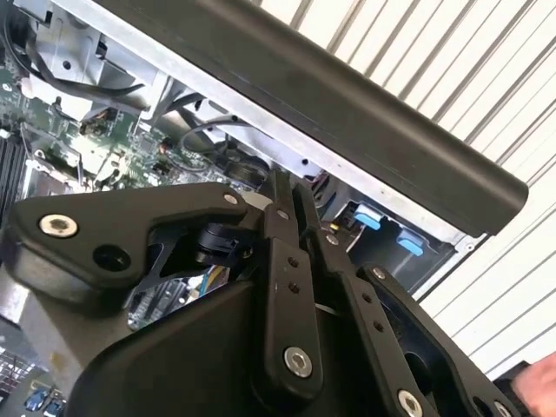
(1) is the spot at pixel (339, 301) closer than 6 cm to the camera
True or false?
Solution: false
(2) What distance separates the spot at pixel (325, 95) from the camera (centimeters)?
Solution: Around 16.9 cm.
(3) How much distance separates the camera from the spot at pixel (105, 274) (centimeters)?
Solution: Somewhere near 6.5 cm.
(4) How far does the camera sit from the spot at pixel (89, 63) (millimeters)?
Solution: Close to 246 mm.
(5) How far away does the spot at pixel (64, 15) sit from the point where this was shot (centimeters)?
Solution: I'd estimate 23.5 cm.
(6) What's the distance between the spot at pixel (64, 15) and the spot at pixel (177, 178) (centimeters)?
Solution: roughly 17.1 cm
